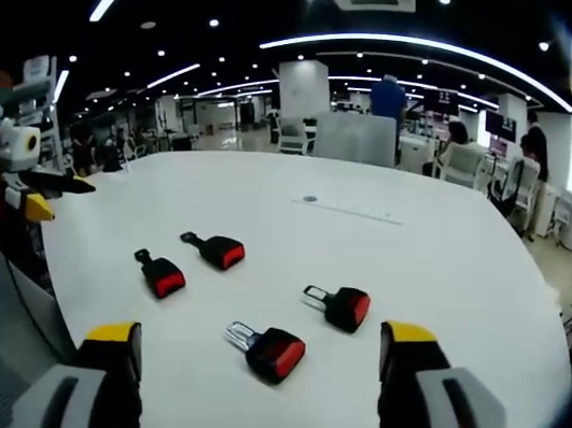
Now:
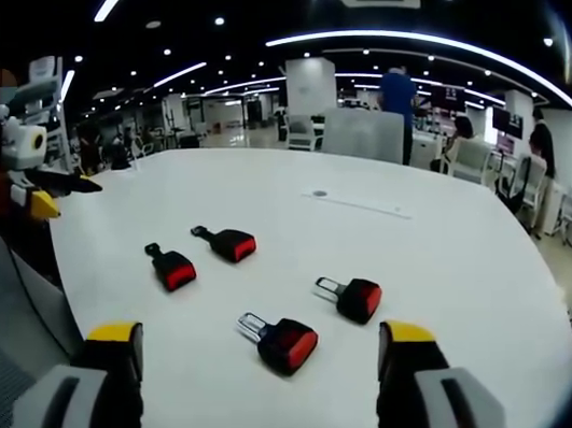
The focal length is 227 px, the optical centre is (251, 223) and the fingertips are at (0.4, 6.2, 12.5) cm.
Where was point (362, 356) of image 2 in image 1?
[351, 364]
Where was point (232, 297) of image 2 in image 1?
[220, 305]
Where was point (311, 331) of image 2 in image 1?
[299, 341]
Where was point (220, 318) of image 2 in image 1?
[209, 326]
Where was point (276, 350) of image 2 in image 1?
[264, 359]
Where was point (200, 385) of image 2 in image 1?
[190, 392]
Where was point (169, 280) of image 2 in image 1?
[158, 287]
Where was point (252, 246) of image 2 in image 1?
[241, 254]
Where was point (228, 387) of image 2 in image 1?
[217, 395]
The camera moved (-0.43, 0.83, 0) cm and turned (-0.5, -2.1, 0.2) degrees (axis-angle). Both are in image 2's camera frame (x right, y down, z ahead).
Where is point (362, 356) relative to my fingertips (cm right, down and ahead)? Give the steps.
Same point in image 1: (351, 364)
Lens distortion: too large to triangulate
Estimated depth ≈ 18.9 cm
Right of the camera ≈ 11.7 cm
Down from the camera ≈ 14.1 cm
Offset = (right, down, depth) − fingertips = (11.7, 14.1, 18.9) − (0.4, 6.2, 12.5) = (11.3, 7.9, 6.4) cm
If I closed now, would that point be between the fingertips? no
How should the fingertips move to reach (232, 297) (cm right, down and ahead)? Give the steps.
Same point in image 1: (220, 305)
Lens distortion: small
Without the rotation = (220, 305) rotated by (0.5, 2.1, -0.2) degrees = (229, 303)
Disparity in y = 303 − 297 = 6 px, too small to triangulate
Estimated depth ≈ 29.2 cm
Right of the camera ≈ -2.6 cm
Down from the camera ≈ 9.9 cm
Offset = (right, down, depth) − fingertips = (-2.6, 9.9, 29.2) − (0.4, 6.2, 12.5) = (-3.0, 3.7, 16.7) cm
If I closed now, would that point be between the fingertips? no
